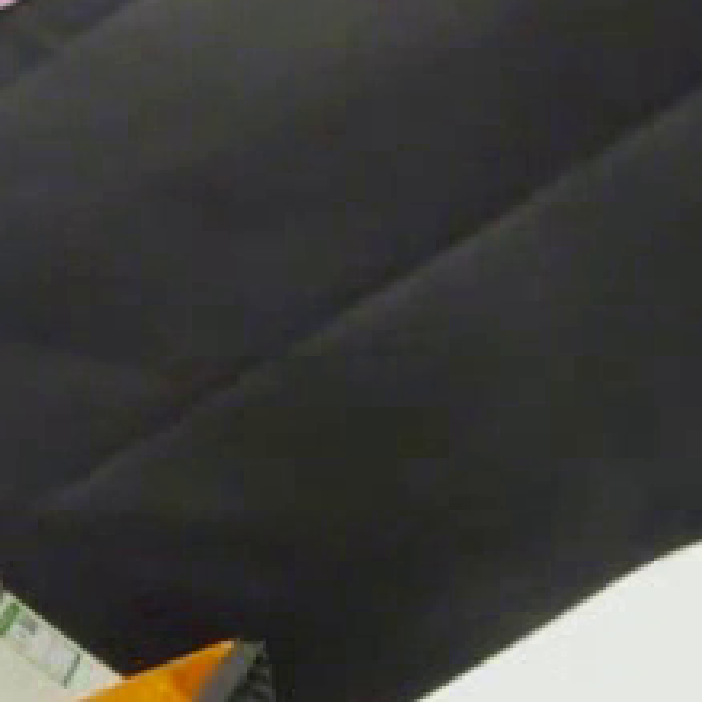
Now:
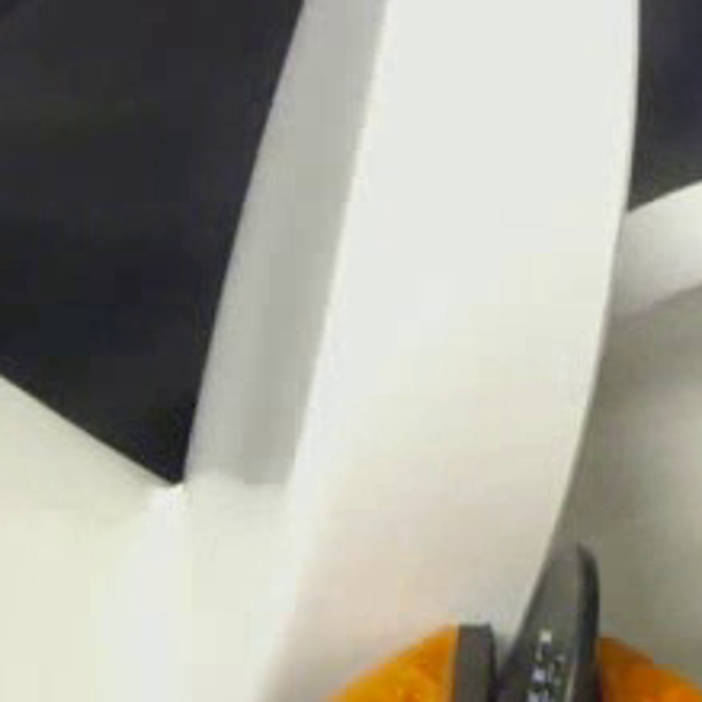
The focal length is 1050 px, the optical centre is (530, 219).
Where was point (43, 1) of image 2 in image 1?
[203, 410]
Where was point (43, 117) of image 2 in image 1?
[203, 503]
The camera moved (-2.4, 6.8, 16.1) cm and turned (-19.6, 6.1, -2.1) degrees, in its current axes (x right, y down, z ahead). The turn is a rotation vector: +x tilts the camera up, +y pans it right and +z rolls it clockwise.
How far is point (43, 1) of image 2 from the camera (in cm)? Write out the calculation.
Same point in image 1: (203, 410)
Lens distortion: too large to triangulate
Estimated depth ≈ 74.0 cm
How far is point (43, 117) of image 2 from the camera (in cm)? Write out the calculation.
Same point in image 1: (203, 503)
Lens distortion: too large to triangulate
Estimated depth ≈ 79.1 cm
